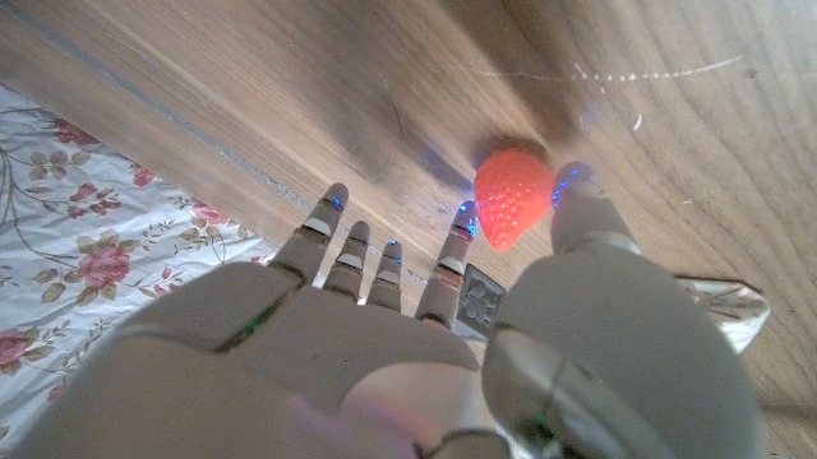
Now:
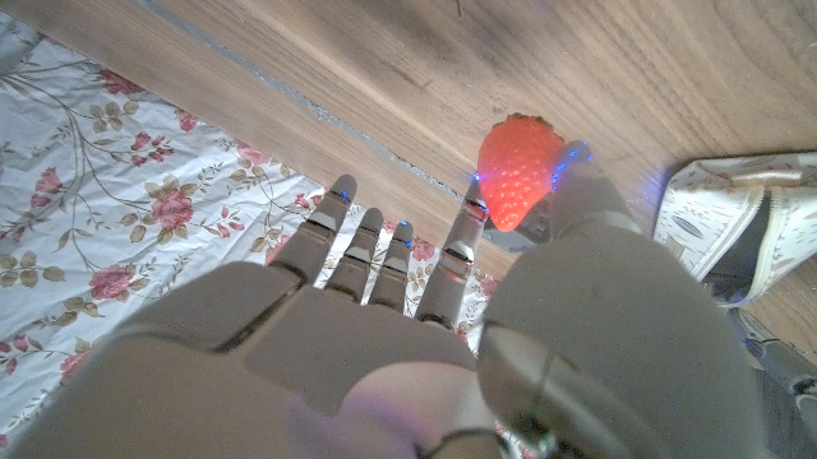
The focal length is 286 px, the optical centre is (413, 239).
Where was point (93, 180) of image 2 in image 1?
[13, 230]
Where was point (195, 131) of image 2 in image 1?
[150, 187]
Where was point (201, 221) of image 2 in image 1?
[135, 281]
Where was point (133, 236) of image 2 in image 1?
[46, 295]
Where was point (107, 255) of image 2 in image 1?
[6, 316]
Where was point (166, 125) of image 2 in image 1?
[118, 178]
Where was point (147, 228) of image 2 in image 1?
[67, 287]
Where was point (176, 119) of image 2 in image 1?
[131, 173]
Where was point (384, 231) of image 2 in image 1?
hidden
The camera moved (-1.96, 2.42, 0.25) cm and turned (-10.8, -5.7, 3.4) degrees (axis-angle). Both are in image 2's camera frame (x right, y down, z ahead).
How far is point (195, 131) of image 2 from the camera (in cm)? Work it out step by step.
Match in image 1: (150, 187)
Lens distortion: small, but non-square pixels can throw off triangulation
Estimated depth ~ 47.6 cm
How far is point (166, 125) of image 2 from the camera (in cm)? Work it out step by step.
Match in image 1: (118, 178)
Lens distortion: small, but non-square pixels can throw off triangulation
Estimated depth ~ 46.2 cm
